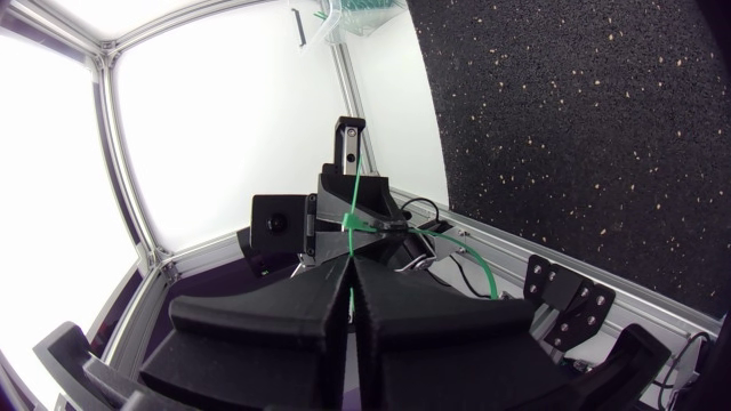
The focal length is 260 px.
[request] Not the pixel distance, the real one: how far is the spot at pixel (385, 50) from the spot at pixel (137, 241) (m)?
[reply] ~0.88 m
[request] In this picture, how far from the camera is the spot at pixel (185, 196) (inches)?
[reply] ~26 in
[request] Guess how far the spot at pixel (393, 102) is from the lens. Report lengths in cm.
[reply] ~61 cm
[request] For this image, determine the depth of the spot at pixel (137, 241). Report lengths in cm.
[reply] ~57 cm
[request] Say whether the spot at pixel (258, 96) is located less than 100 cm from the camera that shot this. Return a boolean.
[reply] true
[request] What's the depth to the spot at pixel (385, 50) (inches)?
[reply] ~22 in
